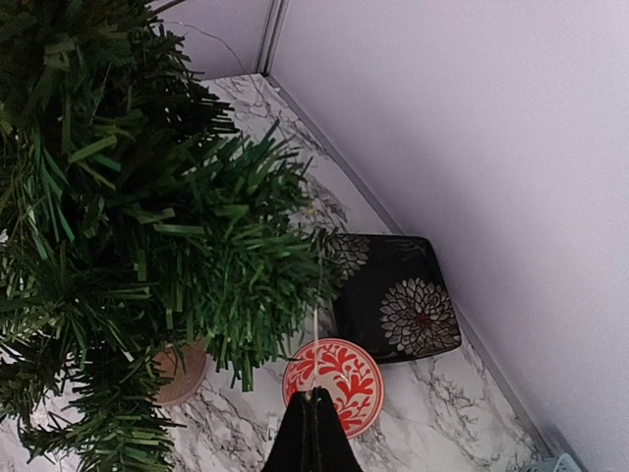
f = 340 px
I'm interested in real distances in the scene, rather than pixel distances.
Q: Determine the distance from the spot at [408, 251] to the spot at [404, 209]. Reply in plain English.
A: The distance from the spot at [408, 251] to the spot at [404, 209] is 8.0 centimetres.
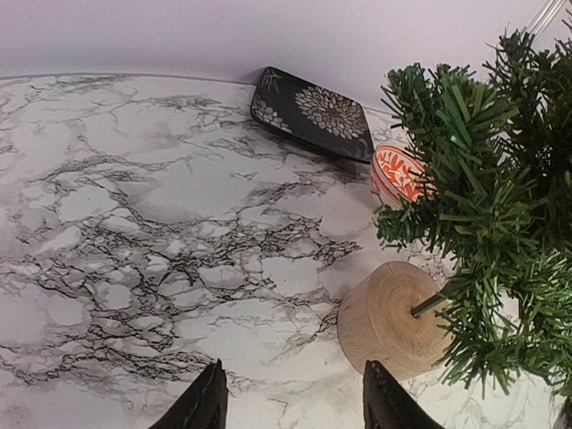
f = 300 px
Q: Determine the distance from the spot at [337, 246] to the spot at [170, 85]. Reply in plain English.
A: The distance from the spot at [337, 246] to the spot at [170, 85] is 32.6 centimetres.
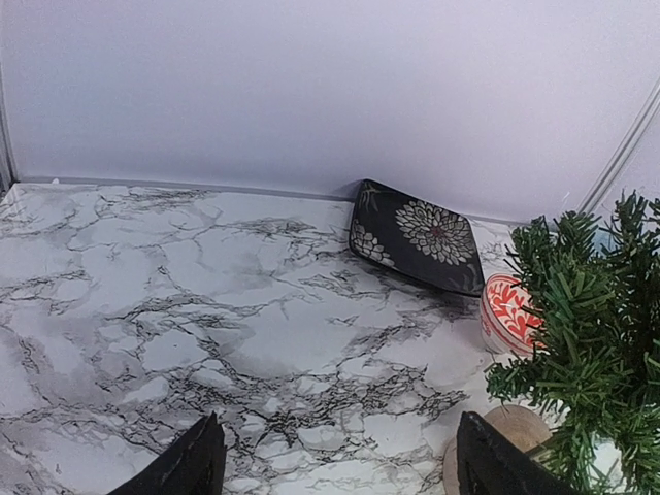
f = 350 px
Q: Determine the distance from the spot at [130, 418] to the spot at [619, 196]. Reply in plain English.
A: The distance from the spot at [130, 418] to the spot at [619, 196] is 101.2 centimetres.
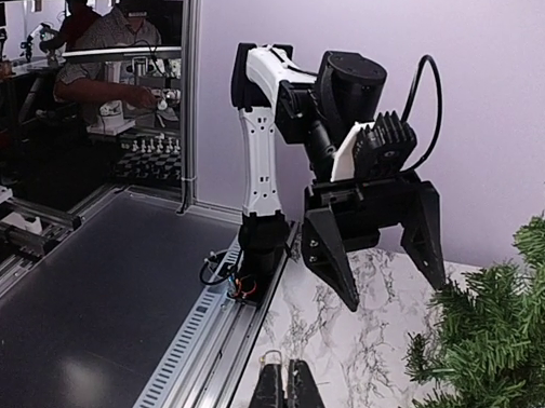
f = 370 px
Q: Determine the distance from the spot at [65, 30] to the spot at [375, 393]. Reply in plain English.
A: The distance from the spot at [65, 30] to the spot at [375, 393] is 344.7 centimetres.
